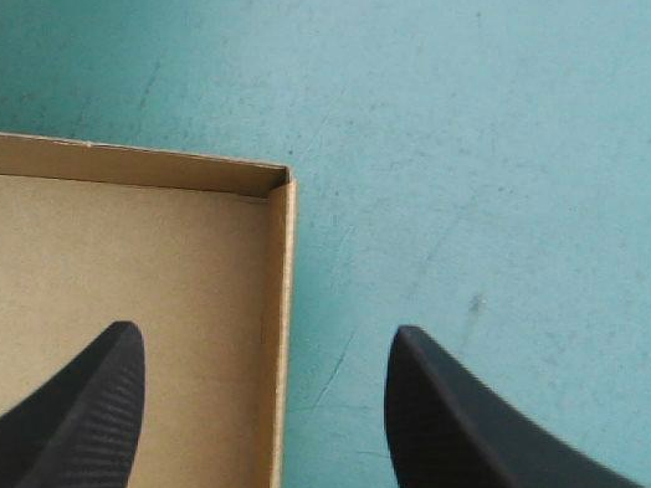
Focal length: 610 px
1. Distance from the end of the fingers to the box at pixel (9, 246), please. [meters] Just the number.
0.224
